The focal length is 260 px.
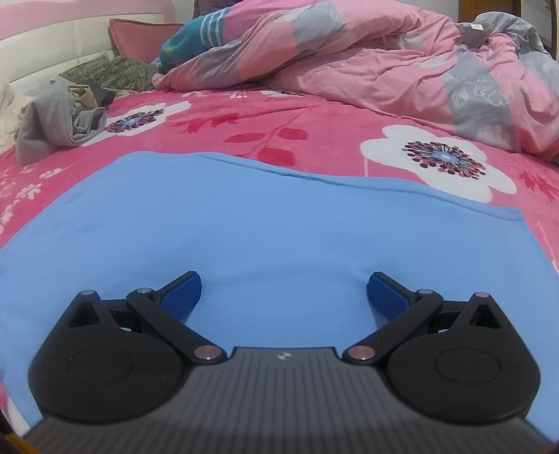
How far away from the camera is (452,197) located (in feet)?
0.698

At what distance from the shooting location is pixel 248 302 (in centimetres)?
13.2

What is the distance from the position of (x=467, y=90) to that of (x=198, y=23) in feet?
2.496

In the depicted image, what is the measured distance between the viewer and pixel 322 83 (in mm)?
558

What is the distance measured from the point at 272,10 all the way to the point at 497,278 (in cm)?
77.5

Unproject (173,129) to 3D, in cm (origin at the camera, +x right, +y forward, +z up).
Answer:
(-18.7, 40.1, 14.8)

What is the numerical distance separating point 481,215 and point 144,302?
26.2 cm

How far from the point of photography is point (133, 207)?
0.653 feet

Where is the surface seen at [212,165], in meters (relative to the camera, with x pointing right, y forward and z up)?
(-0.073, 0.259, 0.052)

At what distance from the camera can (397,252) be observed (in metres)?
0.159

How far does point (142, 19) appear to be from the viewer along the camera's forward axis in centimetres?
93.9

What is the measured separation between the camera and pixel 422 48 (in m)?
0.563

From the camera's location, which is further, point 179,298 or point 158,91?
point 158,91

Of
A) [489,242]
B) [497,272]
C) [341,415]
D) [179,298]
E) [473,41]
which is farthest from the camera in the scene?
[473,41]

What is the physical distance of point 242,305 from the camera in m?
0.130

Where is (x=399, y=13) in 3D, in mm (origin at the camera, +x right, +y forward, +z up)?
(330, 523, 578)

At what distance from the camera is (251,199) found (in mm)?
212

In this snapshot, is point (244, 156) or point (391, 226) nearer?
point (391, 226)

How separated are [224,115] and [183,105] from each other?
0.162 metres

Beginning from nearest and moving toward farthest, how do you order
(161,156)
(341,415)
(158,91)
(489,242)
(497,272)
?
(341,415), (497,272), (489,242), (161,156), (158,91)

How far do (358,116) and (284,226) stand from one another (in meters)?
0.348

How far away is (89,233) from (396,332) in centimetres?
21.8

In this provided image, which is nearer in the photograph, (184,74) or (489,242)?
(489,242)
